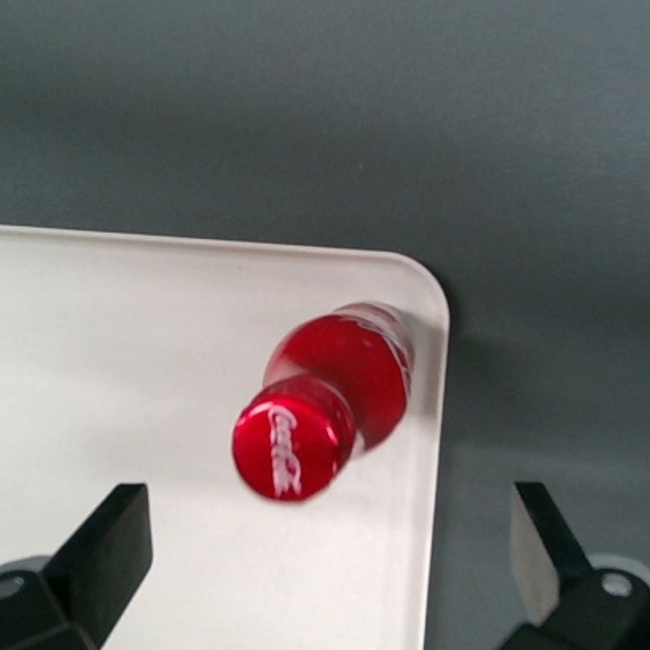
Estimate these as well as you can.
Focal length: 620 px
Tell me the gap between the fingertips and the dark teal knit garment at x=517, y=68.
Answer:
No dark teal knit garment in view, so I can't say.
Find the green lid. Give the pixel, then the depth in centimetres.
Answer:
The camera can't see the green lid from here.
Point to the tray.
Answer:
x=39, y=379
